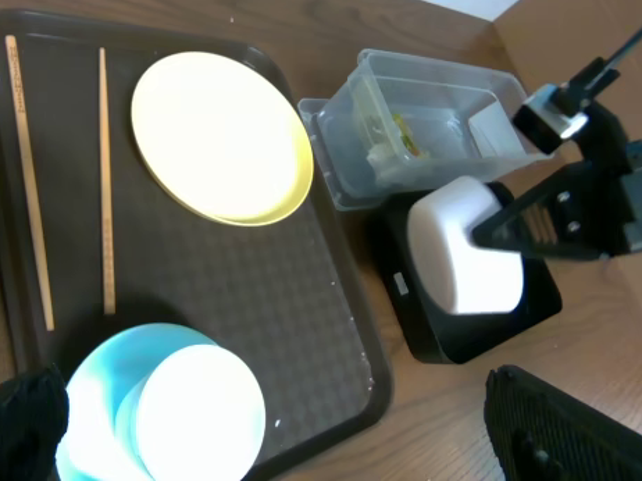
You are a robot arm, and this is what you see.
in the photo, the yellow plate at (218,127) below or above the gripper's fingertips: above
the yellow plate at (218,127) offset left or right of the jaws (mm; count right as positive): -53
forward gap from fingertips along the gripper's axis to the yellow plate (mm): 367
